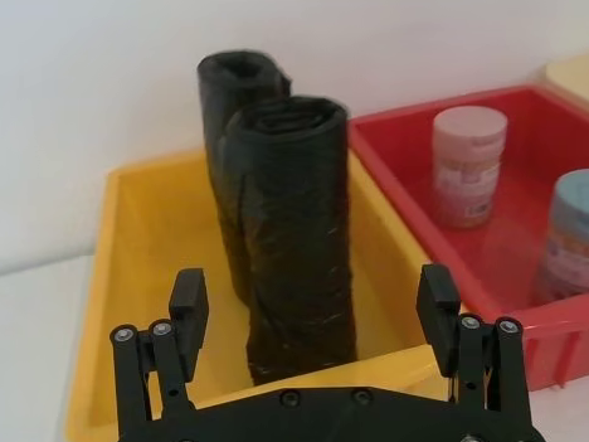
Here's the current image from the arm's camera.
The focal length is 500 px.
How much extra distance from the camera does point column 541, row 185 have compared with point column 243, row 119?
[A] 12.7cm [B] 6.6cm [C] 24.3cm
C
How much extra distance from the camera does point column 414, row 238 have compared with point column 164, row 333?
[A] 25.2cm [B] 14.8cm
B
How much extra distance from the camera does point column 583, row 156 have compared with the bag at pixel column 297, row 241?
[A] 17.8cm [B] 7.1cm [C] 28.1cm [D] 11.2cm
A
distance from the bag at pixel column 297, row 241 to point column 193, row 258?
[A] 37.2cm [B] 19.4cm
B
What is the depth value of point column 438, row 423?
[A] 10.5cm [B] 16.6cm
A
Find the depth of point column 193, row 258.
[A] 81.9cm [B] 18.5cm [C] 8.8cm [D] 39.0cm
D
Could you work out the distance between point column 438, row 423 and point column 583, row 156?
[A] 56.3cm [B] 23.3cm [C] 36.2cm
C
